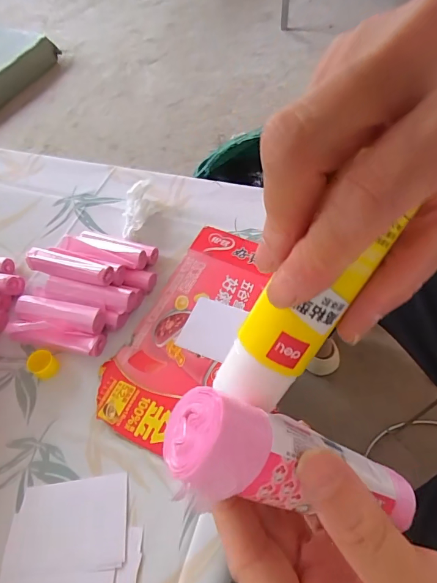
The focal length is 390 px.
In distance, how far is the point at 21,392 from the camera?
1.575 feet

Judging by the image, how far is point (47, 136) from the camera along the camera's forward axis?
4.695ft

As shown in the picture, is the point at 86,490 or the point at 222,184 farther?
the point at 222,184

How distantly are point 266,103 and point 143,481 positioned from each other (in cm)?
144.6

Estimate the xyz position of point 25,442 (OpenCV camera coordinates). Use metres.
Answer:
(-0.219, 0.172, 0.450)

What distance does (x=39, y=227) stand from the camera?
0.637 meters

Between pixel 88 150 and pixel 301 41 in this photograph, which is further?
pixel 301 41

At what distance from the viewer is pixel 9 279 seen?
0.524 meters

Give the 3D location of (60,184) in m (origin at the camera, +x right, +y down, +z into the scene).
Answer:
(-0.277, -0.188, 0.689)

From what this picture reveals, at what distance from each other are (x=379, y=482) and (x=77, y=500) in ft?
1.167

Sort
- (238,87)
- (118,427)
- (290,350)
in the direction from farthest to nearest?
1. (238,87)
2. (118,427)
3. (290,350)

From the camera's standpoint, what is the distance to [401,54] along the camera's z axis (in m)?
0.099

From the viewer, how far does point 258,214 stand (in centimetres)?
63.2

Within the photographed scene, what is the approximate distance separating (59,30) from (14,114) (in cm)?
77.8

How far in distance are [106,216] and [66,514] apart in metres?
0.420

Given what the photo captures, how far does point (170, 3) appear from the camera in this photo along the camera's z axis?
82.55 inches

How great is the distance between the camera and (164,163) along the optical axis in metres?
1.416

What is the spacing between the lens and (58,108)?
5.196 feet

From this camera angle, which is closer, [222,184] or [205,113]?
[222,184]

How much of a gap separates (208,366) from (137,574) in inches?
8.57

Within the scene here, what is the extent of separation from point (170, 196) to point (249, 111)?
1.064m

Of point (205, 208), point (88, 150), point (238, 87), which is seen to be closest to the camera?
point (205, 208)

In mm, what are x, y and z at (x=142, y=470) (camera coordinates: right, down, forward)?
(-83, 194, 428)
